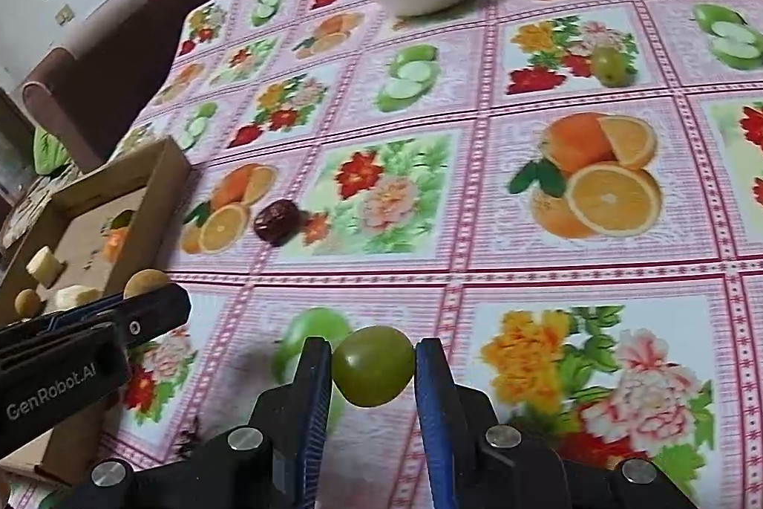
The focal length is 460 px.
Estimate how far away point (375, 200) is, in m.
0.261
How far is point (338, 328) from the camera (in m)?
0.213
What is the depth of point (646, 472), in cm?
6.5
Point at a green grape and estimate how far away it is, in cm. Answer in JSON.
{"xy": [372, 374], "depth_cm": 12.2}
